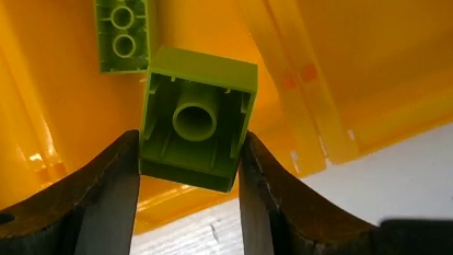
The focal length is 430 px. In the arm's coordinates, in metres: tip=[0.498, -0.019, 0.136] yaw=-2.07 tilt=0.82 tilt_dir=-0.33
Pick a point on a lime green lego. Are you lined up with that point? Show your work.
Lime green lego: pixel (199, 95)
Going straight down, the gripper lands at: (189, 142)
Offset right in the picture ≈ 0.007 m
Offset up in the picture ≈ 0.017 m
Picture right, in the arm's axes = (cos(yaw), sin(yaw)) = (cos(-2.07), sin(-2.07)) = (-0.479, -0.878)
Picture up, in the arm's axes = (-sin(yaw), cos(yaw)) = (0.878, -0.479)
Move = offset right × picture right + offset up × picture up = 0.007 × (-0.479, -0.878) + 0.017 × (0.878, -0.479) = (0.012, -0.014) m
Goal = tip + move = (0.498, -0.019) + (0.012, -0.014) = (0.510, -0.033) m
Length of the move = √(0.012² + (-0.014)²) = 0.018 m
Lined up (within 0.02 m)? 0.018 < 0.02, so yes
